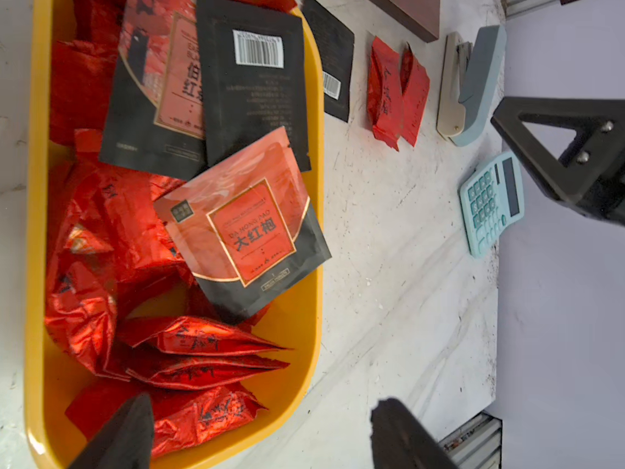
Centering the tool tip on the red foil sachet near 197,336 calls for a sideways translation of 3.7 cm to the left.
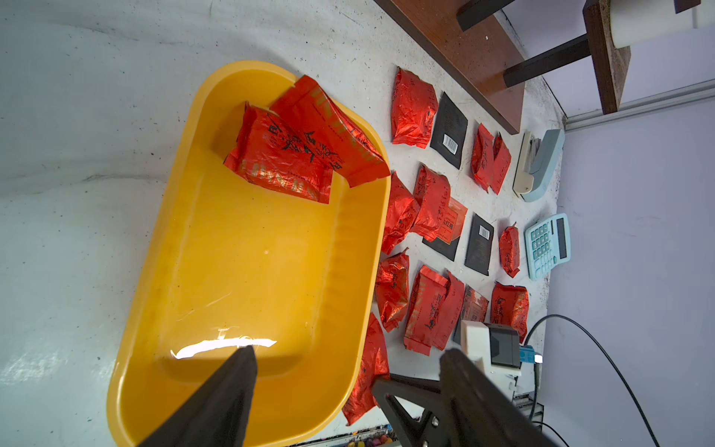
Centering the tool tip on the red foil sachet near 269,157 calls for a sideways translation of 6.9 cm to the left.
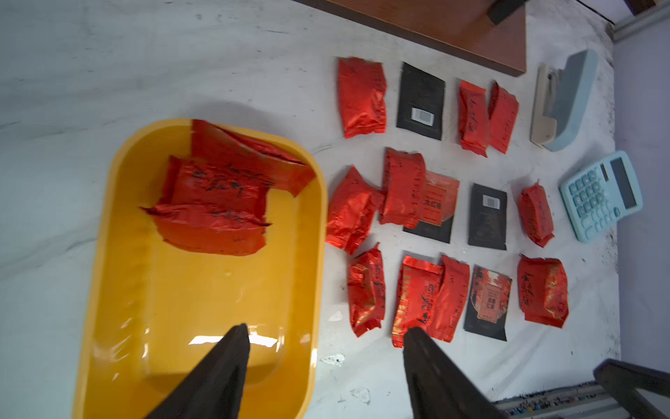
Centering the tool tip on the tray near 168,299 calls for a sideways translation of 15.5 cm to the left.
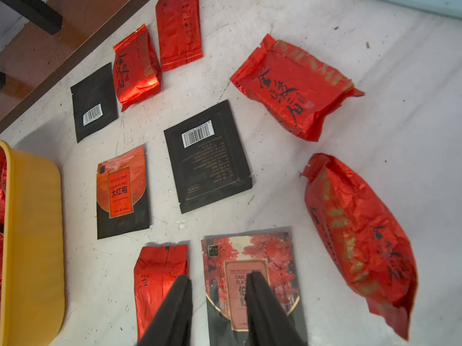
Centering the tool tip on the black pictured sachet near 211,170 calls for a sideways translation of 0.7 cm to the left.
